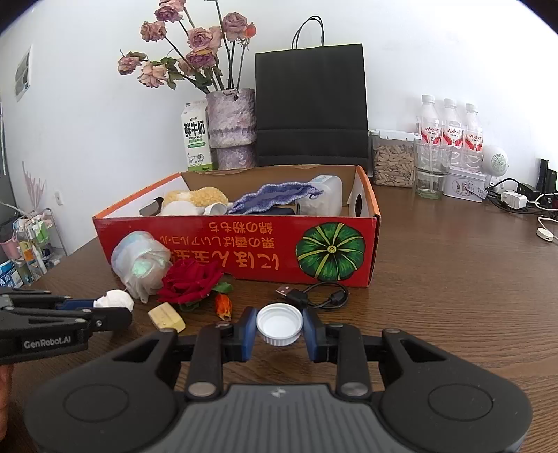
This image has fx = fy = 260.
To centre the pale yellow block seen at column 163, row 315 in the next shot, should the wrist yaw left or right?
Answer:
left
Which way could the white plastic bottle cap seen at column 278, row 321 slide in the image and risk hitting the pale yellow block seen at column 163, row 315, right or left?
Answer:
left
